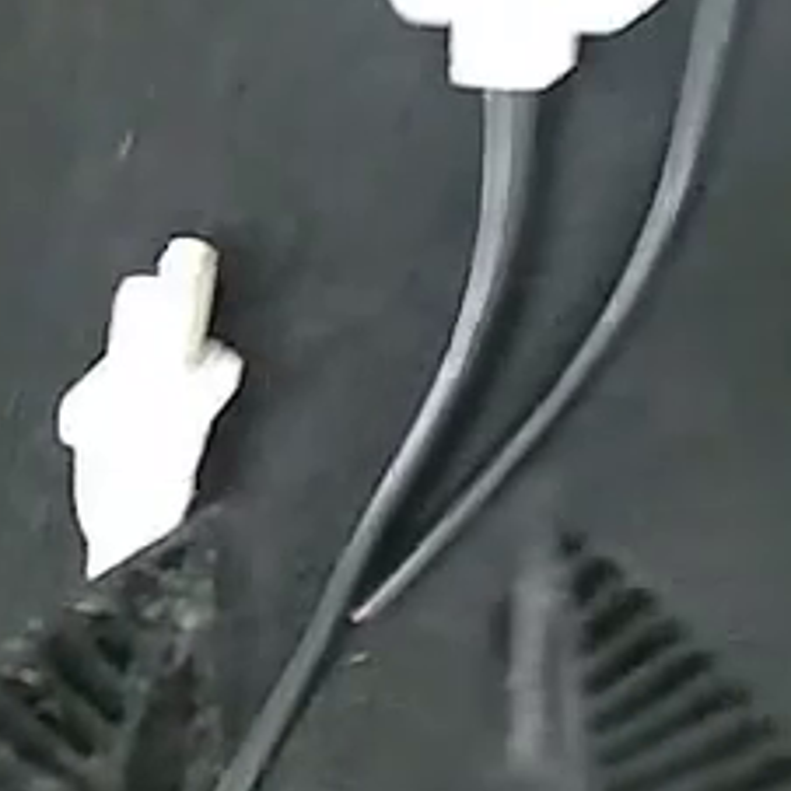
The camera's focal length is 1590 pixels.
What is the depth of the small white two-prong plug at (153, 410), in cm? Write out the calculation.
True size ≈ 1.8 cm
Edges: (77, 379), (209, 434)
Size in pixels = √((209 − 77)² + (434 − 379)²) = 143 px
Depth = focal length × true size ÷ size in pixels = 1590 × 1.8 ÷ 143 = 20.0 cm
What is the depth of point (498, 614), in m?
0.21
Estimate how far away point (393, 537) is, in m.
0.20
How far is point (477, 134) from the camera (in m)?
0.19
